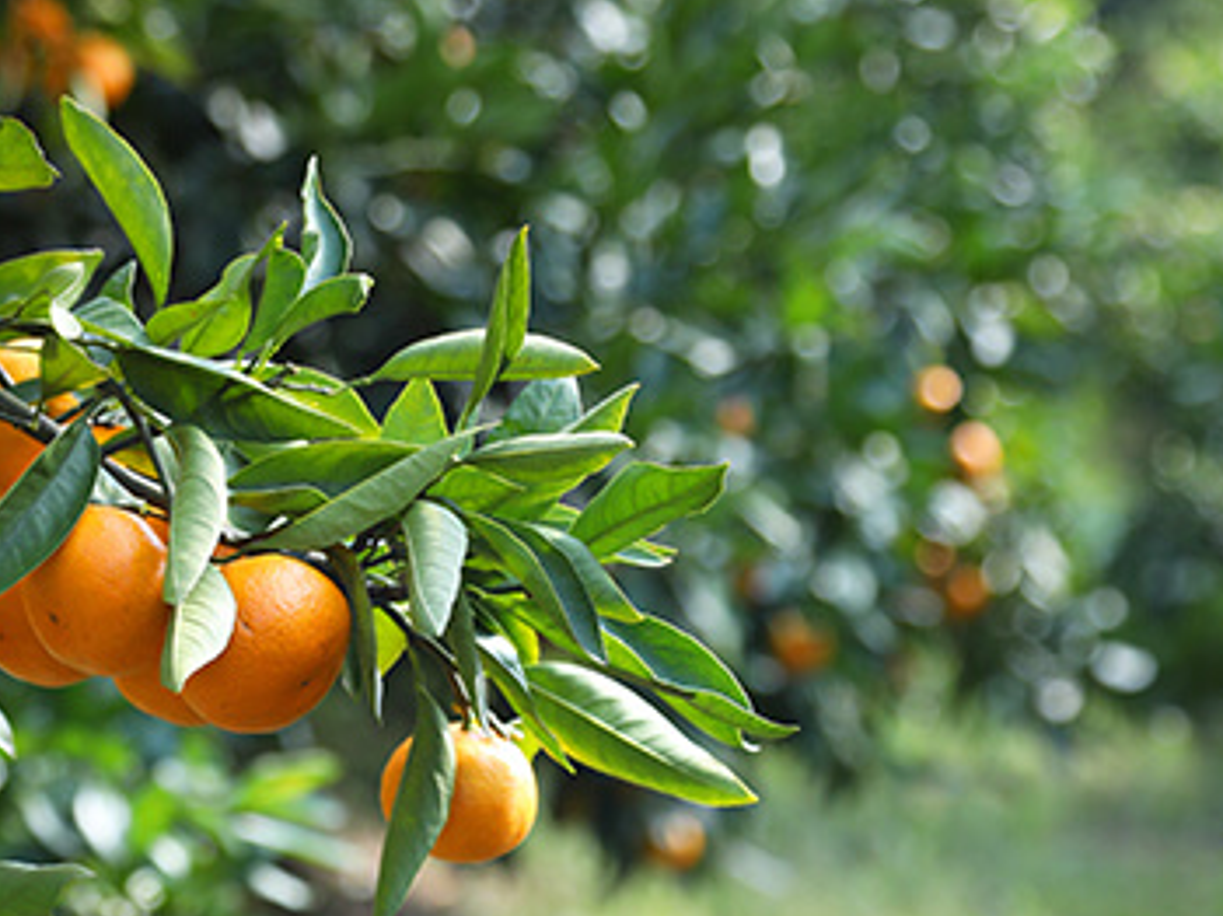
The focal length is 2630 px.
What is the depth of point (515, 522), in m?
0.880
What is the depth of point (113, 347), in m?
0.883
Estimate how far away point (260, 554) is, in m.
0.873
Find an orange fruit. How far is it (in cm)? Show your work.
Location: (274, 645)
Endpoints: (232, 728), (312, 568)
Span in pixels = √((312 − 232)² + (728 − 568)²) = 179 px
Real span ≈ 5.9 cm
Depth = focal length × real span / span in pixels = 2630 × 5.9 / 179 = 86.7 cm
